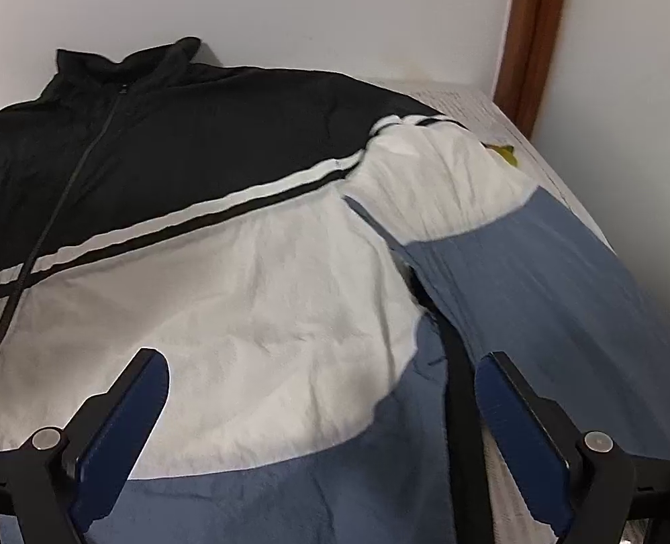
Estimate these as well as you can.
<question>Judging by depth only, is the point at [236, 280] nearer to the viewer than the point at [544, 22]?
(A) Yes
(B) No</question>
<answer>(A)</answer>
<question>Need depth of the point at [50, 513] from the camera.
(A) 4.6 cm
(B) 8.4 cm</question>
<answer>(A)</answer>
<question>What distance is the point at [378, 508] from the camera at?
(A) 17.0 cm
(B) 30.8 cm
(C) 5.1 cm
(D) 9.3 cm</question>
<answer>(A)</answer>
<question>Let me check the distance from the point at [50, 513] to the point at [544, 22].
(A) 58.1 cm
(B) 38.4 cm</question>
<answer>(A)</answer>
<question>Give me the depth of the point at [297, 217].
(A) 31.9 cm
(B) 3.1 cm
(C) 6.7 cm
(D) 14.6 cm</question>
<answer>(A)</answer>
